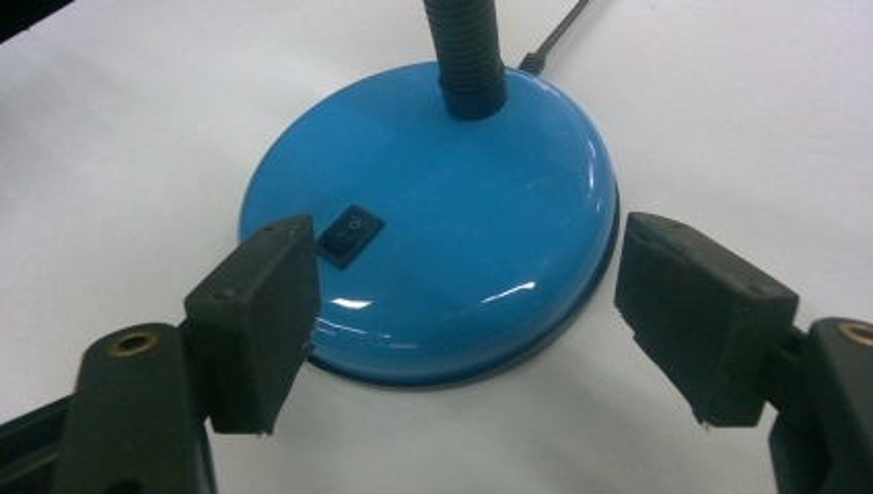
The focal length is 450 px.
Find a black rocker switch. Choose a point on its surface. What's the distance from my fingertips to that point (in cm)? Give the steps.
Where the fingertips would meet: at (471, 272), depth ~ 11.2 cm
Black rocker switch: at (348, 235), depth ~ 14.7 cm
Forward = object depth - fingertip depth = 14.7 - 11.2 = 3.5 cm
Right of the fingertips ~ -3.7 cm
Down from the fingertips ~ -1.0 cm
Total distance = sqrt(forward**2 + right**2 + down**2) = sqrt(3.5**2 + (-3.7)**2 + (-1.0)**2) = 5.2 cm
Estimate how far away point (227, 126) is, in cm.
23.4
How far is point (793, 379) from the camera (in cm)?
6.6
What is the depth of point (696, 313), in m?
0.077
